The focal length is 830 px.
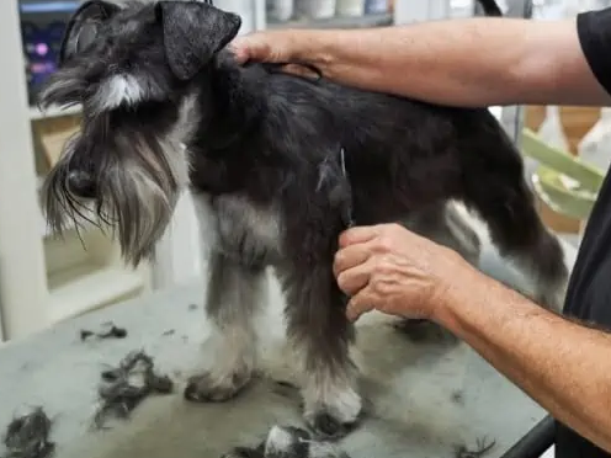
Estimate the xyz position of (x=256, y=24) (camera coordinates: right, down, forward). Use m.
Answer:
(-0.17, -0.73, 2.97)

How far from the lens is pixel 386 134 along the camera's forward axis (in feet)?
4.20

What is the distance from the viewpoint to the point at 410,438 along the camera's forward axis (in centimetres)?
118

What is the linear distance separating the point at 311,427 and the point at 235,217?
31 cm

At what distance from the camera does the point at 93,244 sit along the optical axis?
2.69 meters

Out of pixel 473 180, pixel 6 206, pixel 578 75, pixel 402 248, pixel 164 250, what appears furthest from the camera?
pixel 164 250

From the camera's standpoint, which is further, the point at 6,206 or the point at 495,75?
the point at 6,206

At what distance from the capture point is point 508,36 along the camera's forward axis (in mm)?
1255

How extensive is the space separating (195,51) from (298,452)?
535mm

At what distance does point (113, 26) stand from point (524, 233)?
0.85 m

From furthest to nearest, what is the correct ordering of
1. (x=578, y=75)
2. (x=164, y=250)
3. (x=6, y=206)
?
(x=164, y=250) → (x=6, y=206) → (x=578, y=75)

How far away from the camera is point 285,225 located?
115 cm

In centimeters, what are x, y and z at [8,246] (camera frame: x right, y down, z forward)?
(-78, 5, 226)

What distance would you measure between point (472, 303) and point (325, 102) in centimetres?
46

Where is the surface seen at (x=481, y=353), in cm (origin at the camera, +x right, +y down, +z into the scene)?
(19, 13, 88)

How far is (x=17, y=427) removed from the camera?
120 cm

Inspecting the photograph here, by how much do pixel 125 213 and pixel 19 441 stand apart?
1.18 feet

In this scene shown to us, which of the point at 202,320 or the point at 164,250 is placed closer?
the point at 202,320

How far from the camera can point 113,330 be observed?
151 cm

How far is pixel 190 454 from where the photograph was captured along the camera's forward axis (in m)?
1.14

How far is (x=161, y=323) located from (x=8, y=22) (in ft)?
3.07

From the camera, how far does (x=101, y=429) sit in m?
1.21

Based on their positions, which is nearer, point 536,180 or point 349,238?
point 349,238
